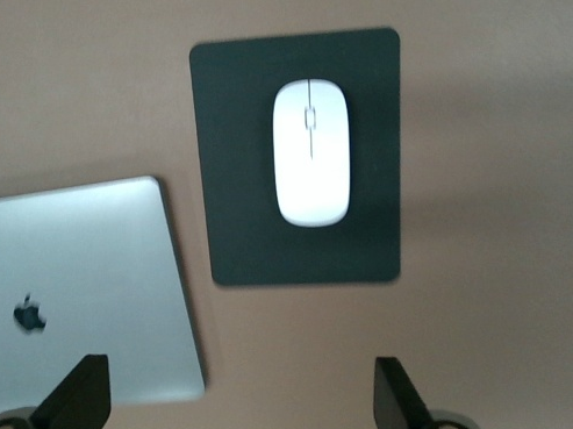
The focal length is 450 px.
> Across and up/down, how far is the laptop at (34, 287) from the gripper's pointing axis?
0.205 m to the left, 0.030 m down
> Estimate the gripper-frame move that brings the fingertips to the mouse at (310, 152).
0.042 m to the right, 0.089 m up, 0.193 m forward
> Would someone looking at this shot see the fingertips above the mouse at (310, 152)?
no
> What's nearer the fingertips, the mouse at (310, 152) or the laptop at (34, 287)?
the mouse
